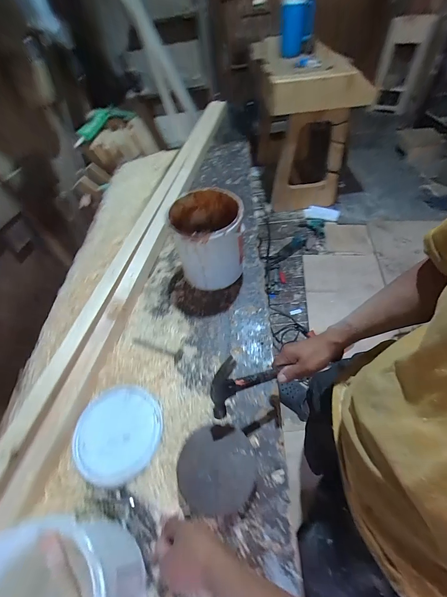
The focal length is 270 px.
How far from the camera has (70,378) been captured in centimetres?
56.3

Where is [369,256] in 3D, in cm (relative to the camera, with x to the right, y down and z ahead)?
(94.6, -27.1, 172.0)

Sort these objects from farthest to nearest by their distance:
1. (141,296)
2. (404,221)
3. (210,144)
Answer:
1. (404,221)
2. (210,144)
3. (141,296)

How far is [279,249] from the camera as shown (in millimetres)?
1833

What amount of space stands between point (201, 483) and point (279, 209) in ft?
6.39

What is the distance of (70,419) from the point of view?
53.4 centimetres

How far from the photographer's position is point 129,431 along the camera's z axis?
0.51 meters

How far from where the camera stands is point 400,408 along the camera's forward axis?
0.28 m

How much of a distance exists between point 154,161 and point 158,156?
1.04 inches

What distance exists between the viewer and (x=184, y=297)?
2.380 feet

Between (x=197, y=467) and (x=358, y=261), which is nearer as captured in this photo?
(x=197, y=467)

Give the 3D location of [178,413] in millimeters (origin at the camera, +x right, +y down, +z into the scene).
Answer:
(-91, 232, 535)

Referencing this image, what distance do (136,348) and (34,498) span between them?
309mm

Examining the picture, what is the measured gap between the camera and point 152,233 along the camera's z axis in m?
0.78

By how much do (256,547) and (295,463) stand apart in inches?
30.83

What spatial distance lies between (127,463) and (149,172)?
1.09 metres

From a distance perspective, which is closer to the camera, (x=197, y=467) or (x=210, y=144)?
(x=197, y=467)

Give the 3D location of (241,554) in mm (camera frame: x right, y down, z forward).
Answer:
(28, 395, 411)

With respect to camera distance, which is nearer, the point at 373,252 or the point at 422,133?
the point at 373,252

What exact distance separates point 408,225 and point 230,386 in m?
2.01

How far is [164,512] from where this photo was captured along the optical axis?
17.64 inches

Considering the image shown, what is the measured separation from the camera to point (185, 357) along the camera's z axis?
2.033 ft

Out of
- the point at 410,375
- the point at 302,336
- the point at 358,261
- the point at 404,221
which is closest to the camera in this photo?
the point at 410,375
